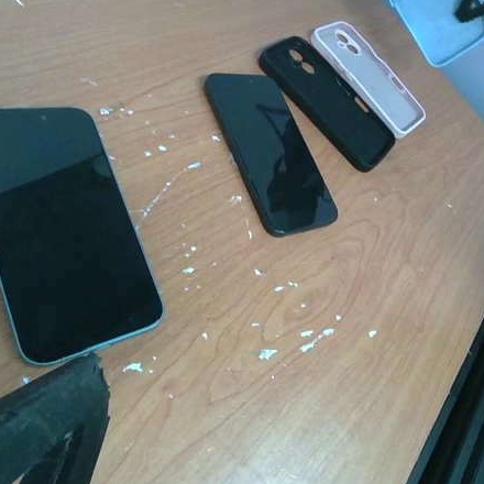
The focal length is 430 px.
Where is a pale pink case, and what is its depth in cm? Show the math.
Position in the image: (338, 41)
Edges: (323, 25), (415, 127)
Size in the image = sqrt((415 - 323)^2 + (127 - 25)^2) = 137 px
True size ≈ 15.6 cm
Depth = focal length * true size / size in the image = 430 * 15.6 / 137 = 49.0 cm
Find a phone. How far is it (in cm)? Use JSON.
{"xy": [72, 266], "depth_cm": 22.5}
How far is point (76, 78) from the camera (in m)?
0.29
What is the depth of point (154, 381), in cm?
22.7
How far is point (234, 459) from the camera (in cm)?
23.1
